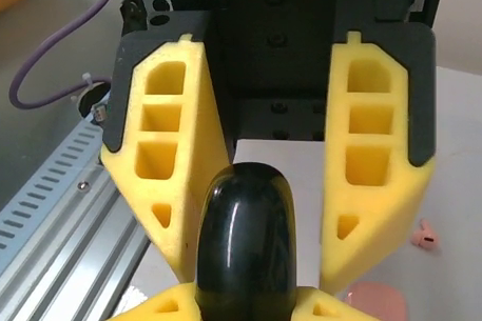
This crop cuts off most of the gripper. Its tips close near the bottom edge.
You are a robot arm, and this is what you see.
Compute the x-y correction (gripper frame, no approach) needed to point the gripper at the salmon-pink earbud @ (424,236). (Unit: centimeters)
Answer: It's 15.5 centimetres right and 14.8 centimetres down in the gripper's frame.
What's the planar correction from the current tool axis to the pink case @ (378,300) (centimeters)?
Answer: Aligning the claw with the pink case @ (378,300) in the tool frame takes 9.7 centimetres right and 15.8 centimetres down.
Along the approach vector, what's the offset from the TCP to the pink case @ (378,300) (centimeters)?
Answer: 16.2 centimetres forward.
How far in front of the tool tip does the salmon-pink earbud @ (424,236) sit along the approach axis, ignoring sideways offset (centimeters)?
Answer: 22.7 centimetres forward.
